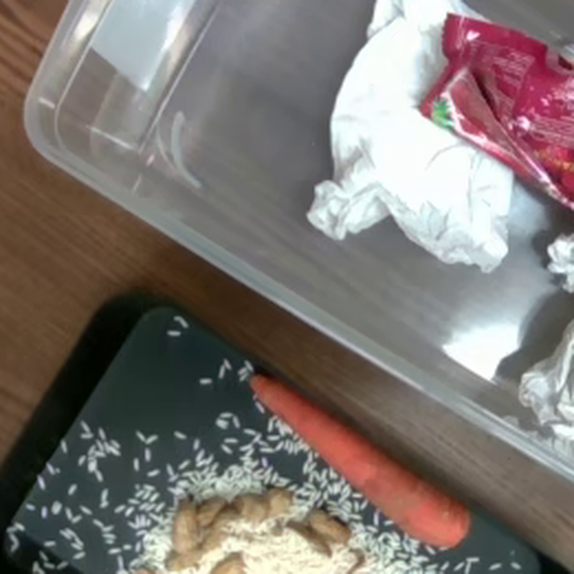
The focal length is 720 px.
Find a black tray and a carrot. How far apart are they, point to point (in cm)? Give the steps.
Black tray: pixel (146, 341), depth ≈ 37.2 cm
Carrot: pixel (429, 515), depth ≈ 34.4 cm
Gap across the image ≈ 16.6 cm
Depth gap = 37.2 - 34.4 = 2.8 cm
Total distance = √(gap across the image² + depth gap²) = √(16.6² + 2.8²) = 16.8 cm
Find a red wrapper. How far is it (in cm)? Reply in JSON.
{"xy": [531, 100], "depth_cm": 30.9}
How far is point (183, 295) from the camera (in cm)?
37.3
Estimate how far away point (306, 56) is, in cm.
35.7
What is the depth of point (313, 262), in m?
0.36
